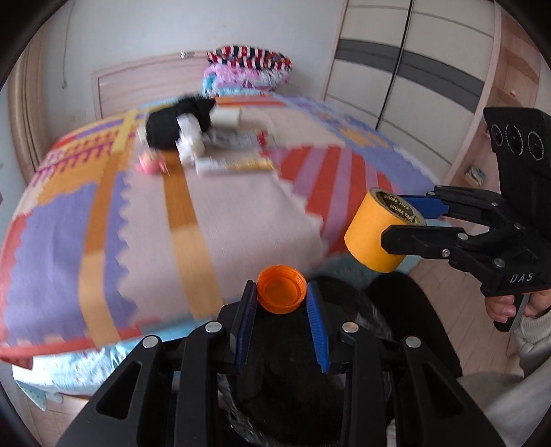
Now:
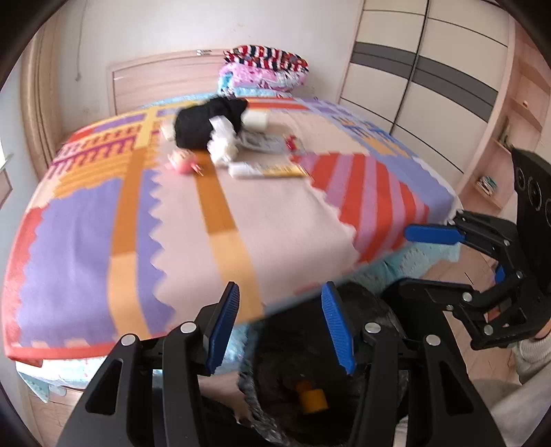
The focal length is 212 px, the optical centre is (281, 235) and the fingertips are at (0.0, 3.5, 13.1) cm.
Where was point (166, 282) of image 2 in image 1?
[129, 278]
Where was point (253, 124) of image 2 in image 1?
[224, 122]
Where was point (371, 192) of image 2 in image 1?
[343, 182]
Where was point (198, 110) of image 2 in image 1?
[167, 111]
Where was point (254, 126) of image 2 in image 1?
[224, 124]
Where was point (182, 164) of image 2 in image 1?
[150, 165]
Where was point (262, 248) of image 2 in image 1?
[220, 242]
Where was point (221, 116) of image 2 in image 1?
[187, 114]
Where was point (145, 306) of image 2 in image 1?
[110, 301]
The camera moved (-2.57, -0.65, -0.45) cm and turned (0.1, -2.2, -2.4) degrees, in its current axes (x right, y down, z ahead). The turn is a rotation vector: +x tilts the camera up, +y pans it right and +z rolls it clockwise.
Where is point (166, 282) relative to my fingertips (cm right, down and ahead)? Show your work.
Same point in image 1: (129, 278)
Lens distortion: too large to triangulate
Depth ≈ 13.0 cm
Right of the camera ≈ -8.0 cm
Down from the camera ≈ 3.3 cm
Offset = (right, down, depth) − fingertips = (-8.0, 3.3, 13.0) − (0.0, 3.5, 13.1) = (-8.0, -0.2, -0.1) cm
Would closing now pinch that exact spot? no
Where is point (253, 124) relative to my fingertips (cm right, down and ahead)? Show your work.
Same point in image 1: (224, 122)
Lens distortion: too large to triangulate
Depth ≈ 29.3 cm
Right of the camera ≈ -4.2 cm
Down from the camera ≈ -17.1 cm
Offset = (right, down, depth) − fingertips = (-4.2, -17.1, 29.3) − (0.0, 3.5, 13.1) = (-4.2, -20.6, 16.2) cm
Would closing now pinch that exact spot? no
